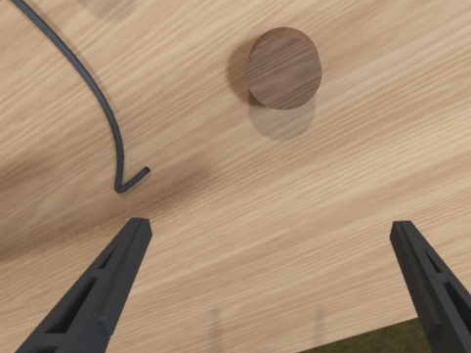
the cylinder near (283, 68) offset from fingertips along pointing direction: 0.117 m.
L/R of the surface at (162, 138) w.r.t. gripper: Left.
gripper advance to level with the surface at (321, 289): 0.142 m.
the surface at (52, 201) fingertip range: 0.263 m.
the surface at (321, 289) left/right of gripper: Right.
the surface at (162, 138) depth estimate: 0.278 m.
